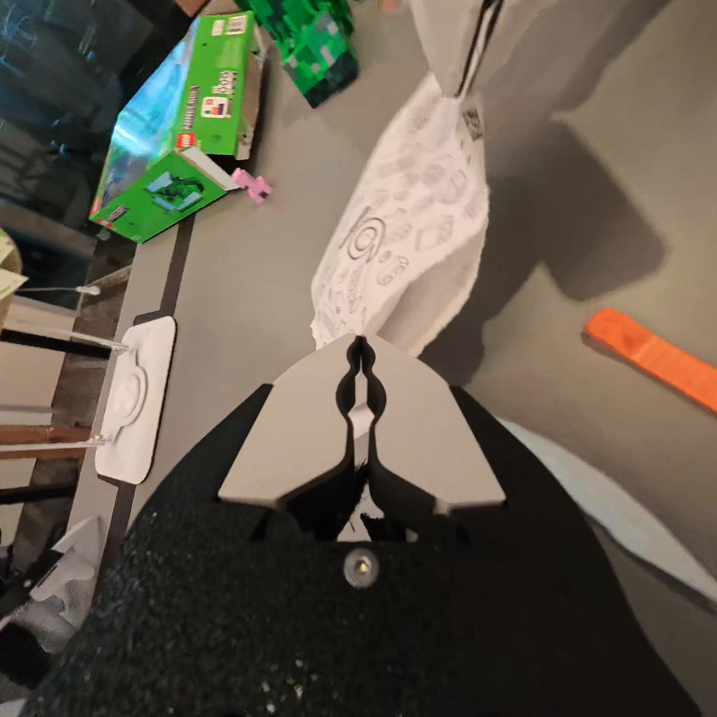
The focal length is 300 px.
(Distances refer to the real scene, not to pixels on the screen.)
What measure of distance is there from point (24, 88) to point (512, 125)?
418.0 cm

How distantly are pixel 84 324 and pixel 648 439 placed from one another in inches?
150.06

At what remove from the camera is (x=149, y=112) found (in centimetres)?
43.3

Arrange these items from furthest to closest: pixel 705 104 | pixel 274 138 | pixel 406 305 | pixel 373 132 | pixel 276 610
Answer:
pixel 274 138
pixel 373 132
pixel 705 104
pixel 406 305
pixel 276 610

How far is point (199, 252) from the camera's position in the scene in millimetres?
426

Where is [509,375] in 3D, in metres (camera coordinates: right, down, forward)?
(0.093, 0.010, 0.185)

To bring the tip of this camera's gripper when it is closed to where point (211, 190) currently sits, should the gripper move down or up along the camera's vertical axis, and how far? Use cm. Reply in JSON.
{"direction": "up", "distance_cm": 21.9}

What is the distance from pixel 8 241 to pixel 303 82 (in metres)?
0.350

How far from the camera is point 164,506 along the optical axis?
6.2 centimetres

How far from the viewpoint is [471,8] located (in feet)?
0.288

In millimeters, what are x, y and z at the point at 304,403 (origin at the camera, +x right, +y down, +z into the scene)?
(-16, 13, 88)

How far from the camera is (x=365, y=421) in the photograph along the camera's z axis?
0.755 feet

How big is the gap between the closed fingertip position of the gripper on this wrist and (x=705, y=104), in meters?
0.226

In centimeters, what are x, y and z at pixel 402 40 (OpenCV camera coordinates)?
(4.4, -31.3, 29.6)

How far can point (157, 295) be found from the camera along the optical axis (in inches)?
18.51

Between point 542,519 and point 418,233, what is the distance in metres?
0.112

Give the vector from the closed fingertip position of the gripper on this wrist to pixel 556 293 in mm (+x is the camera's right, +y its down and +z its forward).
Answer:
(119, -30, 37)

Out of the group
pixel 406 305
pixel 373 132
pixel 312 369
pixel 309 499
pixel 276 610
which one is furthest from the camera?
pixel 373 132

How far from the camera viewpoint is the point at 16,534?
8.576 ft

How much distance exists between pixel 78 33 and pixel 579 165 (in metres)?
4.161

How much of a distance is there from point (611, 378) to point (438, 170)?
13.8 cm

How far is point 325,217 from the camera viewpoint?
30.3 centimetres

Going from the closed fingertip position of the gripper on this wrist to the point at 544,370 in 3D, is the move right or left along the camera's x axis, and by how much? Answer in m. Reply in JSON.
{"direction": "right", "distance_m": 0.108}

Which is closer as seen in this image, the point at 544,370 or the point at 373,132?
the point at 544,370

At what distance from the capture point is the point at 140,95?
0.483 metres

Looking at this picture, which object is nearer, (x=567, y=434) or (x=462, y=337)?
(x=567, y=434)

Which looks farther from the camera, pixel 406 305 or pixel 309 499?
pixel 406 305
